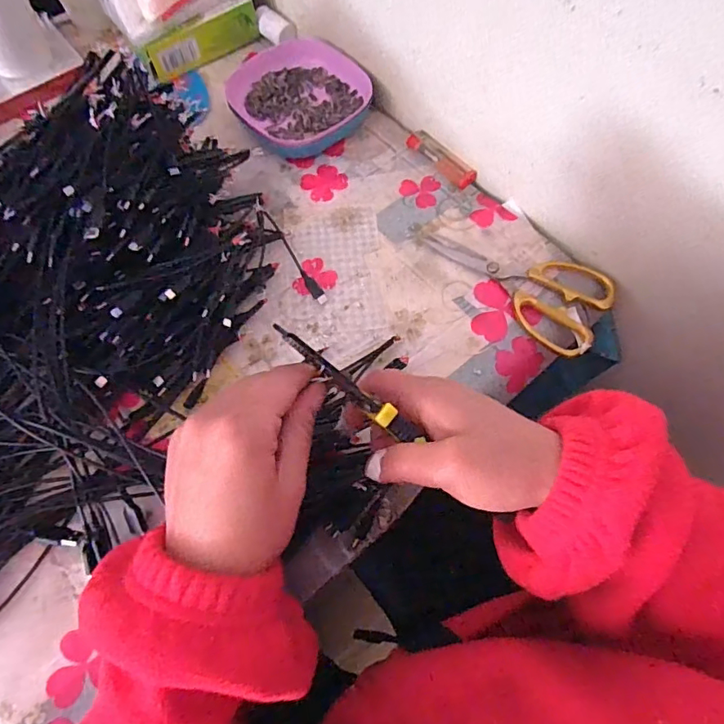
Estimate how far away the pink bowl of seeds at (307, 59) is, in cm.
57.3
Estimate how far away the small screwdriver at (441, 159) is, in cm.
54.7
